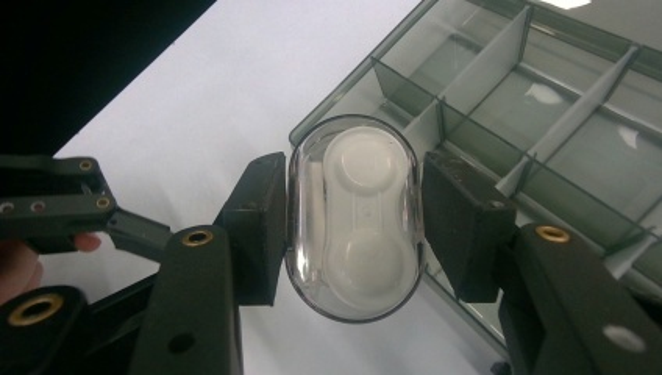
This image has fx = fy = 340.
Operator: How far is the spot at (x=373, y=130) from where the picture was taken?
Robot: about 9.4 cm
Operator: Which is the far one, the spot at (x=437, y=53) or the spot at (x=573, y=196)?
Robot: the spot at (x=437, y=53)
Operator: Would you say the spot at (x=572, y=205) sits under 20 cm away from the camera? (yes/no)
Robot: yes
